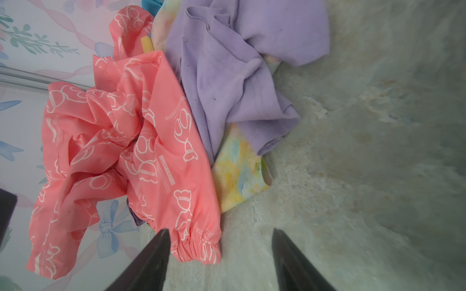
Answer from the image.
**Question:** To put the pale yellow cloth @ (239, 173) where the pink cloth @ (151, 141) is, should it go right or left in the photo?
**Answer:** left

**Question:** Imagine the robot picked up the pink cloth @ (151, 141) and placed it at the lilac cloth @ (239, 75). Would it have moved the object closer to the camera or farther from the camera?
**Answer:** closer

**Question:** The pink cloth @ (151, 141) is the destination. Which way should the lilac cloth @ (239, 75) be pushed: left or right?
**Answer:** left

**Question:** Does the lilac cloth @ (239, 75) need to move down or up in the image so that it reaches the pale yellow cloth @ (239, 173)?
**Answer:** down

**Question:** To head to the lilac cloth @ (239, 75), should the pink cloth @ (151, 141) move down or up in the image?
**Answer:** up

